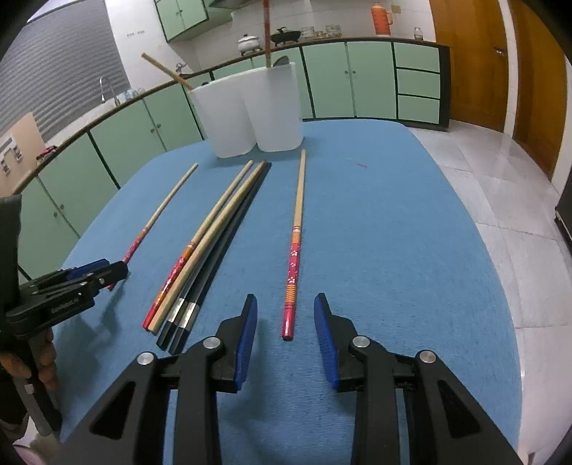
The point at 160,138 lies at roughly 141.3 centimetres from the camera.
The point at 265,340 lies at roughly 12.0 centimetres from the camera.
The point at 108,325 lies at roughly 14.5 centimetres from the camera.
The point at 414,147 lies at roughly 25.2 centimetres from the camera.
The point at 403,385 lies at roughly 5.8 centimetres from the camera.
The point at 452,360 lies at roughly 8.2 centimetres from the camera.
